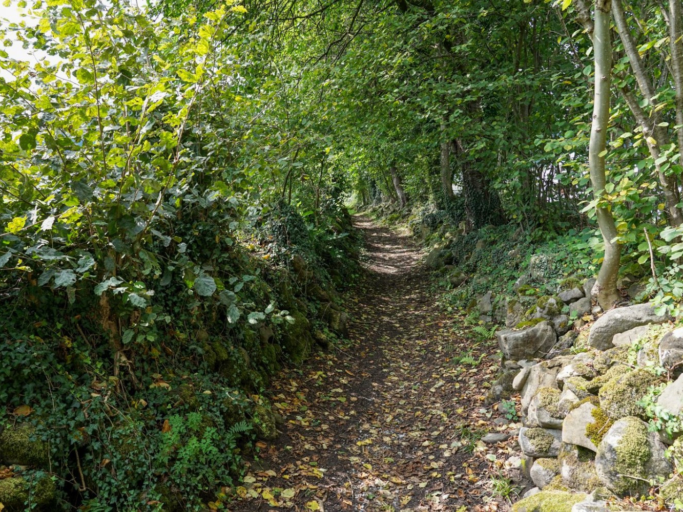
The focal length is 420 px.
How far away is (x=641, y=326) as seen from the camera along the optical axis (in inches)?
160

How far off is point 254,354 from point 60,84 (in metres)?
3.59

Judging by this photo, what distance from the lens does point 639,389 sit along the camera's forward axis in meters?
3.36

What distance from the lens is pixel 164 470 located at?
331cm

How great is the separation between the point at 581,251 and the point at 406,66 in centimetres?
525

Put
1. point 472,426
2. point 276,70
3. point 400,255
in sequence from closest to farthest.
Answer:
point 472,426 → point 276,70 → point 400,255

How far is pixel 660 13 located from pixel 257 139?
453cm

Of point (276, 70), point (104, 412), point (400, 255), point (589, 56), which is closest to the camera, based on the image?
point (104, 412)

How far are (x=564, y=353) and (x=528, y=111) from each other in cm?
506

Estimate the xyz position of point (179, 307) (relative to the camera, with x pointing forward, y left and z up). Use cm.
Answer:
(457, 177, -56)

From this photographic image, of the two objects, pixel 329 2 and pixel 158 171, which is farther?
pixel 329 2

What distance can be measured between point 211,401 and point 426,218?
40.9 ft

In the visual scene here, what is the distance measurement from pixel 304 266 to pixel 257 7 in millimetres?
6124

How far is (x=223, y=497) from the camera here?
11.7 ft

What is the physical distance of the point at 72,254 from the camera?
325cm

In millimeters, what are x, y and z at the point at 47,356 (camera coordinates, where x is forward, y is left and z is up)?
(3106, 2206, -751)

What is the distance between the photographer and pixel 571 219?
25.9 ft

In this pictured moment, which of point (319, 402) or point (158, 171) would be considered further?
point (319, 402)

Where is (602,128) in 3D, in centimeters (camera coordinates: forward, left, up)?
(449, -272, 133)

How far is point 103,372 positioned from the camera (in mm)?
3436

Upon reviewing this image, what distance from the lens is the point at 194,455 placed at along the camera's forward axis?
3.54 metres

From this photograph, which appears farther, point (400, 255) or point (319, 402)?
point (400, 255)

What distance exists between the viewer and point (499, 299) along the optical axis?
734 centimetres
